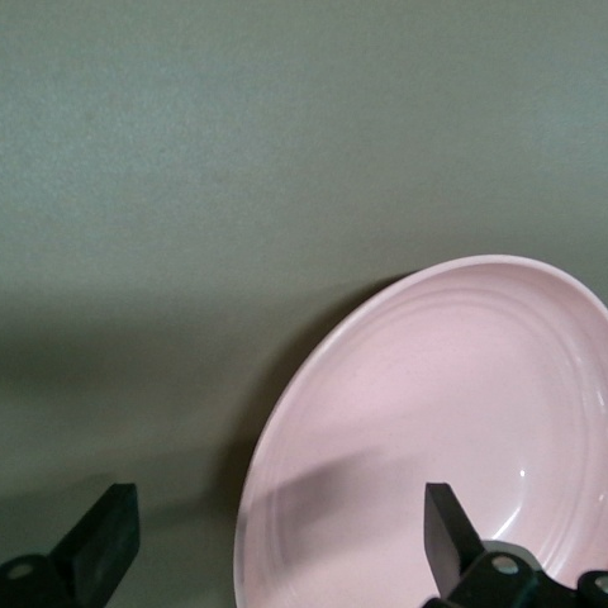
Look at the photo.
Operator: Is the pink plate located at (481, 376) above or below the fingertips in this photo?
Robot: above
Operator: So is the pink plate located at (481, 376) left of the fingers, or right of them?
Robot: right
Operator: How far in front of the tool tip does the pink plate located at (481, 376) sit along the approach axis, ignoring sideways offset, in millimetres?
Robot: 52
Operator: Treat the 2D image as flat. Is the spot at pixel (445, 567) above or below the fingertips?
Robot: below
